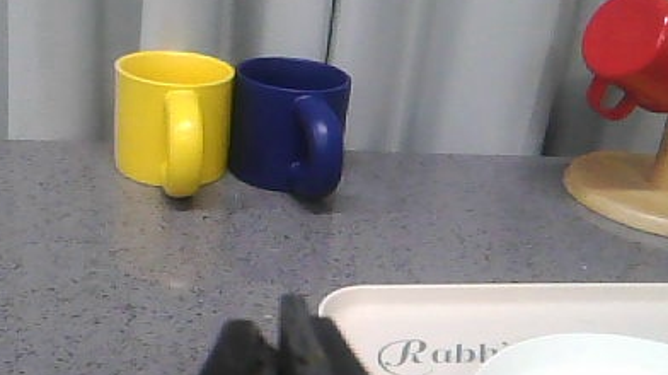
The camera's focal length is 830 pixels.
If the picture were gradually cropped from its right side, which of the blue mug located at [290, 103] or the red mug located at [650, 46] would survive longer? The blue mug.
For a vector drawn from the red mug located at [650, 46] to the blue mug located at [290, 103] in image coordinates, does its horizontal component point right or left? Left.
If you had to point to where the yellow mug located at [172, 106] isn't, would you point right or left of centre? Right.
